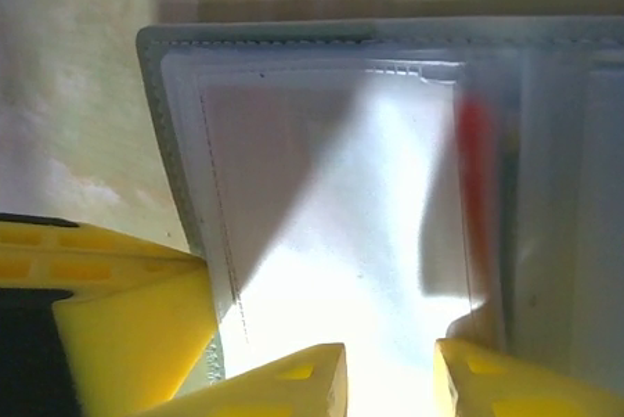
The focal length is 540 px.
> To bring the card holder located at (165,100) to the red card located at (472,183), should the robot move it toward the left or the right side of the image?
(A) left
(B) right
B
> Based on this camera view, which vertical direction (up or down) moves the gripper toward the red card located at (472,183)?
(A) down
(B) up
B
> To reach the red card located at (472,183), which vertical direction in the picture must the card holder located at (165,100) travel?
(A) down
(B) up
A
